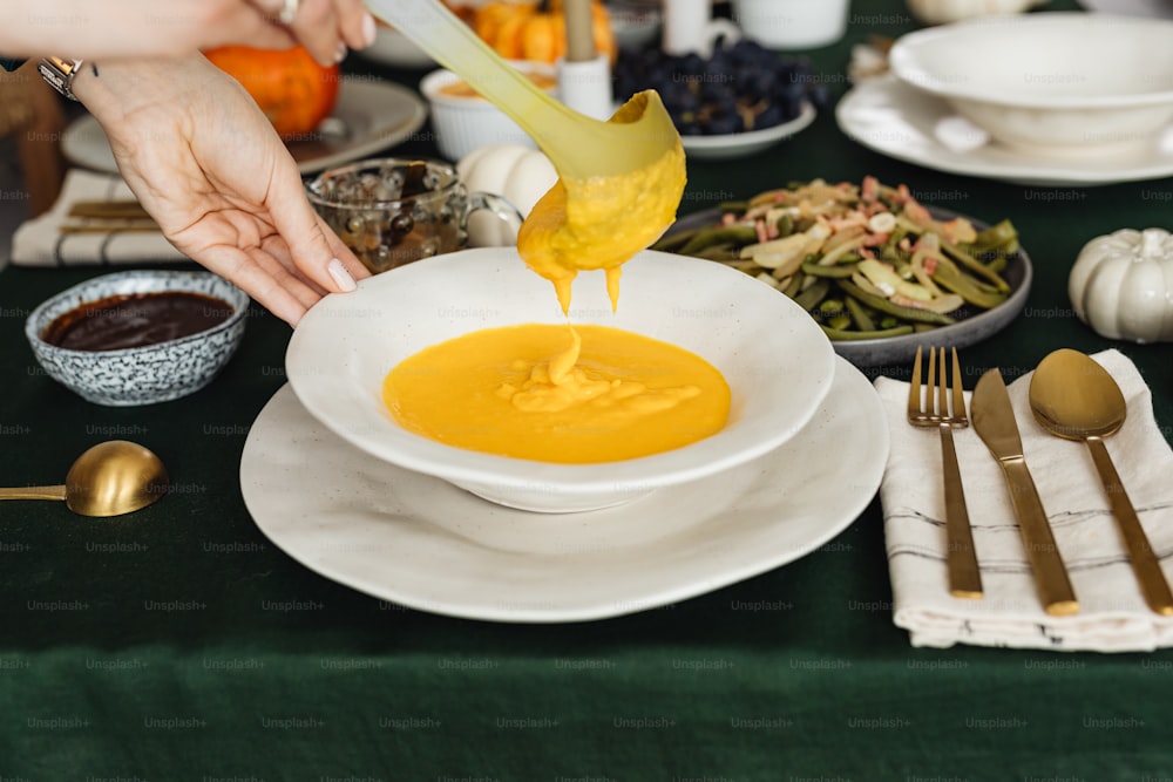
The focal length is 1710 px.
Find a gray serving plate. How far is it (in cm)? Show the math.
Position in the image: (935, 338)
Opposite edges: (668, 236), (1016, 317)
Size in the image = sqrt((1016 - 668)**2 + (317 - 236)**2) = 357 px
Real size ~ 19.1 cm
Distance from the camera = focal length * real size / size in the image = 1710 * 19.1 / 357 = 91.5 cm
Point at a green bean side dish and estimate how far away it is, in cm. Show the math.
Position in the image: (859, 255)
Opposite edges: (669, 233), (1007, 283)
Size in the image = sqrt((1007 - 669)**2 + (283 - 233)**2) = 342 px
Real size ~ 19.6 cm
Distance from the camera = focal length * real size / size in the image = 1710 * 19.6 / 342 = 98.0 cm
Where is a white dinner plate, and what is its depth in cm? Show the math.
Position in the image: (555, 551)
Opposite edges: (259, 528), (874, 495)
Size in the image = sqrt((874 - 259)**2 + (528 - 495)**2) = 616 px
Real size ~ 27.0 cm
Distance from the camera = focal length * real size / size in the image = 1710 * 27.0 / 616 = 75.0 cm
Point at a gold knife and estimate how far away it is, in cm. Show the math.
Position in the image: (1022, 493)
Opposite edges: (982, 375), (1064, 614)
Size in the image = sqrt((1064 - 982)**2 + (614 - 375)**2) = 253 px
Real size ~ 11.2 cm
Distance from the camera = focal length * real size / size in the image = 1710 * 11.2 / 253 = 75.7 cm
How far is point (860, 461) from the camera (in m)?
0.766
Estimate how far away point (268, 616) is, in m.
0.734
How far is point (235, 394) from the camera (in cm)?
92.4
